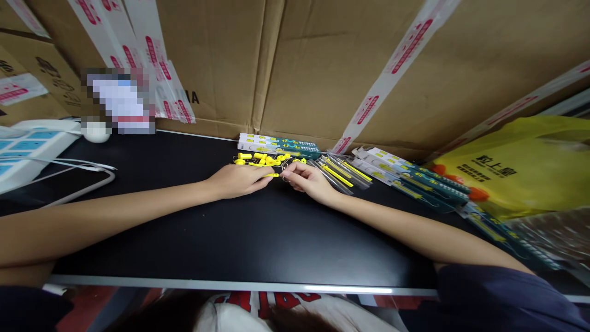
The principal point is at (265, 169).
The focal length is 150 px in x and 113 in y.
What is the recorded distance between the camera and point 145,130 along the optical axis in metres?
0.367

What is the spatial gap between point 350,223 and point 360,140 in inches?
12.15

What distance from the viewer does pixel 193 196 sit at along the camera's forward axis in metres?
0.232

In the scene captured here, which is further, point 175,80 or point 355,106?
point 355,106

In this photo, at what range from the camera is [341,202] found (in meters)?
0.254

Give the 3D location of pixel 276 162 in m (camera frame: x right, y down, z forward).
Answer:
(0.028, -0.023, 0.368)

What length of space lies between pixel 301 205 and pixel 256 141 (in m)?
0.231

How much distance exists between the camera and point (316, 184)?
0.257 meters

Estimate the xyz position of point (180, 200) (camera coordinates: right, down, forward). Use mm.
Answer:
(-124, 60, 221)

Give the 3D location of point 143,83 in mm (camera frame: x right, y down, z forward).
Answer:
(-292, -272, 363)

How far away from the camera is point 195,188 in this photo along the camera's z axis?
0.236m

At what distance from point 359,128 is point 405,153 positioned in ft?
0.687

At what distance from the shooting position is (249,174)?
25.1 centimetres

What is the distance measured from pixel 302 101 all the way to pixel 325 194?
0.273m

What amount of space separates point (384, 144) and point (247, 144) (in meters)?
0.395

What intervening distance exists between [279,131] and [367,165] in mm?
264

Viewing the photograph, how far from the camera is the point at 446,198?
32.1 cm

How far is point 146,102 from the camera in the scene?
1.209 feet

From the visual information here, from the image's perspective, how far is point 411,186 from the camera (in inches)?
13.85
